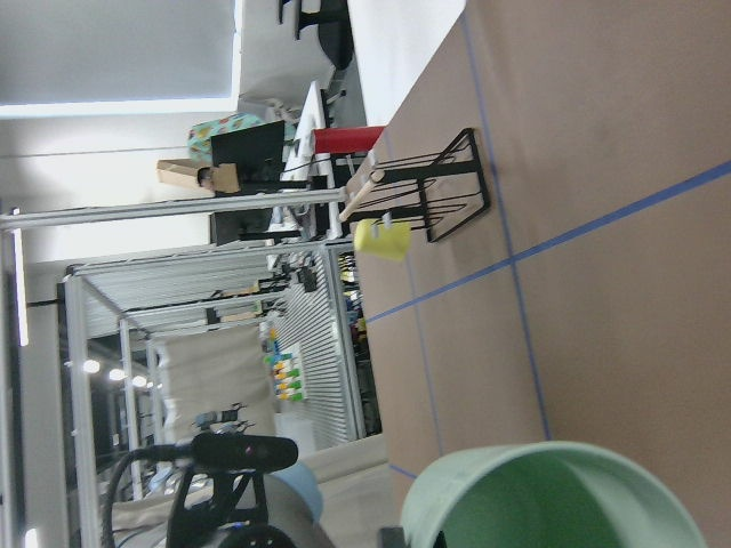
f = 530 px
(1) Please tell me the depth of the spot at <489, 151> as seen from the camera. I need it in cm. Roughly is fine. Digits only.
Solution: 67
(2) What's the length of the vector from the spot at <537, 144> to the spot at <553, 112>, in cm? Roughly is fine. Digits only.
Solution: 4
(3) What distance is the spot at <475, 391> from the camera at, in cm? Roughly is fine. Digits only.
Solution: 78
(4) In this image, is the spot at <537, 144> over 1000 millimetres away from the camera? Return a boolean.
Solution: False
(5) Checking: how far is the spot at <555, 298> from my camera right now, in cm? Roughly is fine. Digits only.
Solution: 60
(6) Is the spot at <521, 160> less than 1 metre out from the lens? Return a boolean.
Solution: True
